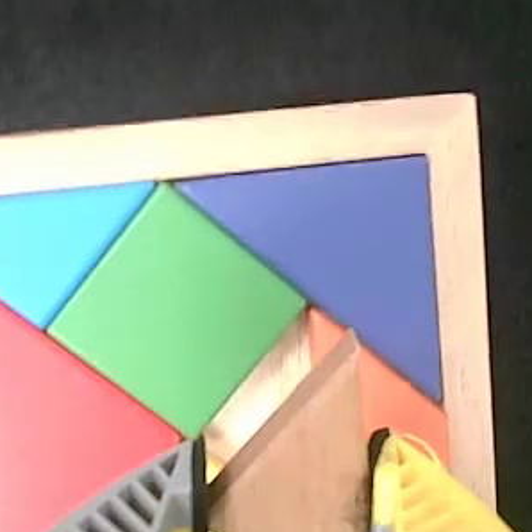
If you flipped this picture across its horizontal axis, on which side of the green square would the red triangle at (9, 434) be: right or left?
left

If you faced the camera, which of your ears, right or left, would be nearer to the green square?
right

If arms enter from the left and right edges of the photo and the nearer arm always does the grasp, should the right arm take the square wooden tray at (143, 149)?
no

